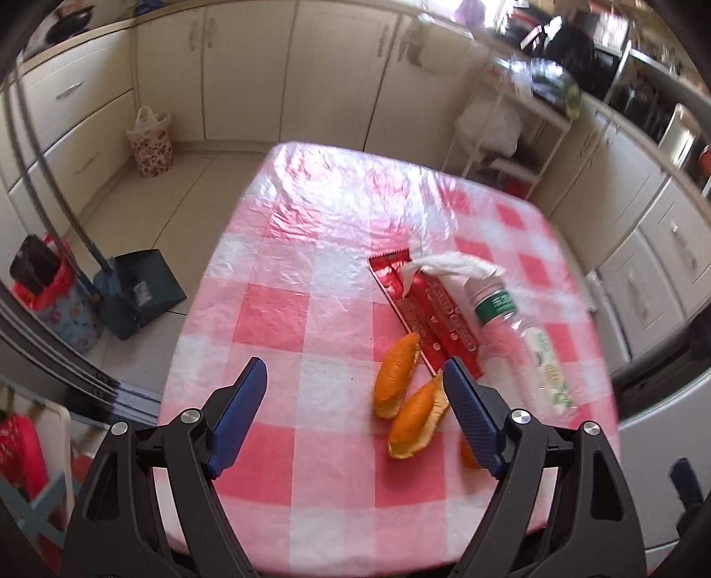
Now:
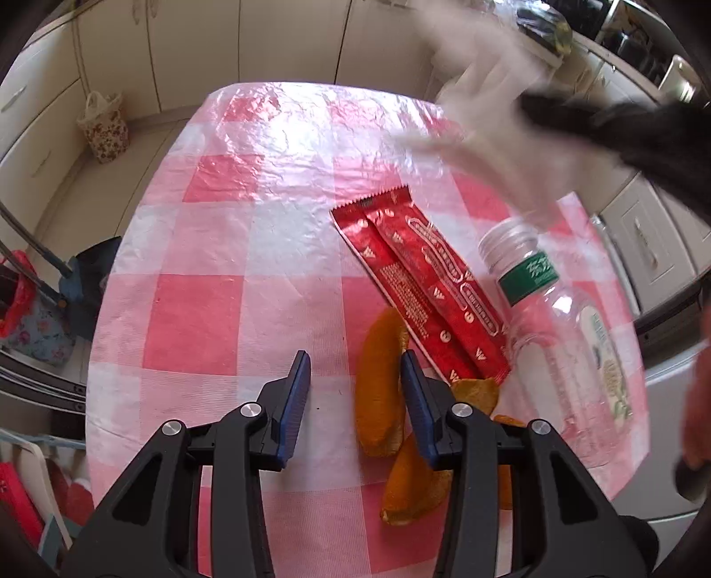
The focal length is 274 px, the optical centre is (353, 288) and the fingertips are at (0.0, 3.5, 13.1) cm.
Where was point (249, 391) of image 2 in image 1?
[310, 363]
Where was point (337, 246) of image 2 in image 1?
[370, 283]
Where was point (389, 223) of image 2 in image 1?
[406, 271]
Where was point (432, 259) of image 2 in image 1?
[432, 297]
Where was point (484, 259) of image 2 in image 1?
[467, 299]
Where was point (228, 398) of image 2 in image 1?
[294, 365]
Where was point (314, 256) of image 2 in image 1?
[355, 287]
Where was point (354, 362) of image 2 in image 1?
[377, 354]
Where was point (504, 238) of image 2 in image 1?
[481, 283]
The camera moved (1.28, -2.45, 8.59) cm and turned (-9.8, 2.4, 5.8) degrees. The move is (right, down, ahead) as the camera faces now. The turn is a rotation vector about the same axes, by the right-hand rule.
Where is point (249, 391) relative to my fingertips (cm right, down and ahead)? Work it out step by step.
In image 1: (310, 363)
Lens distortion: too large to triangulate
Depth ≈ 11.9 cm
Right of the camera ≈ -5.0 cm
Down from the camera ≈ 5.0 cm
Offset = (right, down, depth) - fingertips = (-5.0, 5.0, 11.9) - (0.0, 3.5, 13.1) = (-5.0, 1.5, -1.2) cm
Between the fingers? no
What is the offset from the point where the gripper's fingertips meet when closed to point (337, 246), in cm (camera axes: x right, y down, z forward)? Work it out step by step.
In image 1: (370, 283)
Lens distortion: small
Corrected for the turn = (370, 283) rotated by (9.8, -2.4, -5.8) degrees = (356, 234)
Disparity in x = 356 - 337 = 19 px
Pixels from centre = 356 - 353 = 3 px
Depth = (focal length · move right - pixels from centre · move ahead) / disparity = (274 · 1.28 - 3 · 8.59) / 19 = (350.72 - 25.77) / 19 = 324.95 / 19 = 17.1 cm
Right of the camera = (x - centre x) · depth / focal length = (337 - 353) · 17.1 / 274 = -1.0 cm
Down from the camera = (y - centre y) · depth / focal length = (246 - 288) · 17.1 / 274 = -2.6 cm
Offset = (right, down, depth) - fingertips = (-1.0, -2.6, 17.1) - (0.0, 3.5, 13.1) = (-1.0, -6.1, 4.0) cm
Between the fingers? no
